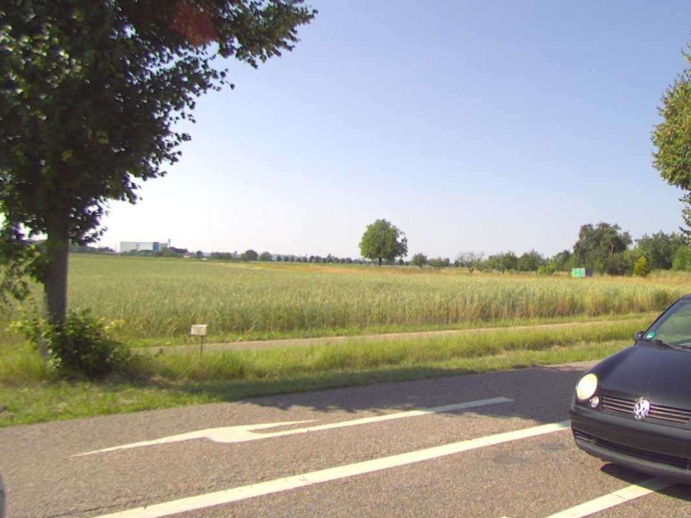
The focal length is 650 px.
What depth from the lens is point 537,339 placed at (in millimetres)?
14715

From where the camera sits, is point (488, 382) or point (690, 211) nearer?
point (488, 382)

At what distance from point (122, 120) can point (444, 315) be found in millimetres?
12687

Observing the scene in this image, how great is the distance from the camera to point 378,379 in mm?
9302

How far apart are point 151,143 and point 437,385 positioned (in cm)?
554

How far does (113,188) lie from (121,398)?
2.79 meters

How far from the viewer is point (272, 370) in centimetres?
1079

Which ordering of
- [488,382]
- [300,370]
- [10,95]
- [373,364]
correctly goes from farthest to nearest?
[373,364]
[300,370]
[488,382]
[10,95]

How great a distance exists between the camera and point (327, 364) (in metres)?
11.5

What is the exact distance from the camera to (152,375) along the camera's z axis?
971 cm

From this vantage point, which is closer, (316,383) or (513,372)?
(316,383)

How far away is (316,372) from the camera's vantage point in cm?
1108

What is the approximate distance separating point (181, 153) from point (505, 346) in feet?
25.4

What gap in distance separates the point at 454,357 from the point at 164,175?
20.8 feet

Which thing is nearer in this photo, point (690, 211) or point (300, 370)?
point (300, 370)

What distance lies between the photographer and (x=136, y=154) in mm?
9634

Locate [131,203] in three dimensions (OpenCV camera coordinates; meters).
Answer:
(-3.12, -0.79, 10.24)

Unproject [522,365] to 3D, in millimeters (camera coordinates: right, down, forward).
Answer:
(3048, 1780, 10790)

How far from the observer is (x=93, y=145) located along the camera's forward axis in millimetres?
9794

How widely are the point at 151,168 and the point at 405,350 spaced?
18.1ft

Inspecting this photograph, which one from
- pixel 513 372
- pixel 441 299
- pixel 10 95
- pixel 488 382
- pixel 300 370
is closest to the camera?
pixel 10 95

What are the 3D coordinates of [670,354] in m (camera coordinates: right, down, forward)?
(2.53, 0.72, 4.72)

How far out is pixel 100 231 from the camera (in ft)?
31.1
